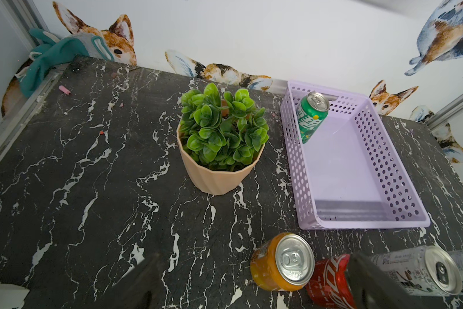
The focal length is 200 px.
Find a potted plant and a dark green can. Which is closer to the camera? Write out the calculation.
Potted plant: at (223, 126), depth ≈ 27.4 cm
Dark green can: at (312, 110), depth ≈ 41.6 cm
Compare the depths: 27.4 < 41.6
Closer to the camera: potted plant
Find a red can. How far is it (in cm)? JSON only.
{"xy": [328, 287], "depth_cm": 27.8}
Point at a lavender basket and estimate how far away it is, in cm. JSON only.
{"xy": [353, 187], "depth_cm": 47.7}
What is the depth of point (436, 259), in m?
0.27
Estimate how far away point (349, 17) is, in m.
0.45
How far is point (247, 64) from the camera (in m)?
0.53
